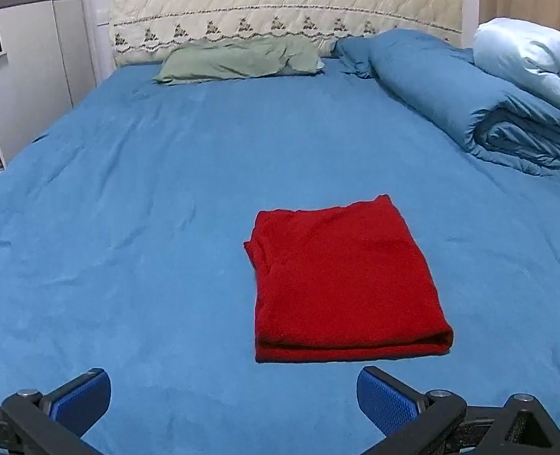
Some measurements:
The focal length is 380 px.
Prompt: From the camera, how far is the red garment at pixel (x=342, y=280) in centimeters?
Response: 45

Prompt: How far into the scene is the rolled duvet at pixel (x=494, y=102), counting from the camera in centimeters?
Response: 73

